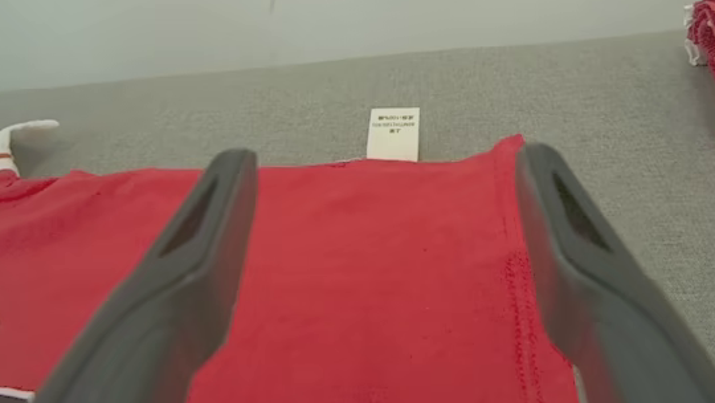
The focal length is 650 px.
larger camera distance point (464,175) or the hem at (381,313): point (464,175)
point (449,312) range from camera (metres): 0.249
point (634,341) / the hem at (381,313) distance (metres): 0.185
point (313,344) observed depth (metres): 0.247
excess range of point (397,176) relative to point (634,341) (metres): 0.249
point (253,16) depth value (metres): 0.632
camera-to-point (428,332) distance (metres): 0.243
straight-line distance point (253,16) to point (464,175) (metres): 0.390
